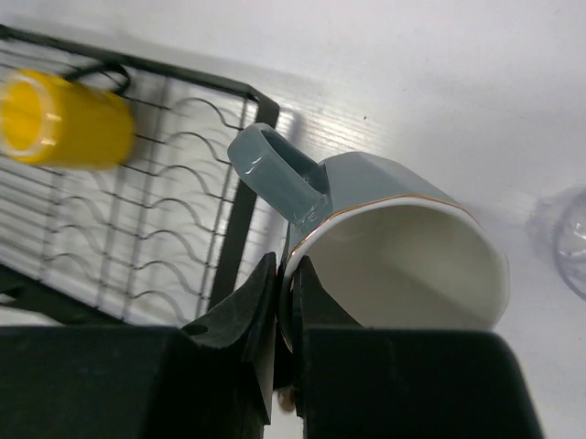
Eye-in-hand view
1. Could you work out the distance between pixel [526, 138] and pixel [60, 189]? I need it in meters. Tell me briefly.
0.503 m or so.
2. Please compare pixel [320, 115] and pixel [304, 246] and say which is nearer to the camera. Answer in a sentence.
That's pixel [304, 246].
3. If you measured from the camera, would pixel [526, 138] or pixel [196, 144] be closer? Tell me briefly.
Pixel [526, 138], by the look of it.
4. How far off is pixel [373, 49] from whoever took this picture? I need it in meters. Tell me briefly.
Depth: 0.329 m.
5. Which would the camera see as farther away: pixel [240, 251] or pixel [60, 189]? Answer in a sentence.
My answer is pixel [60, 189].
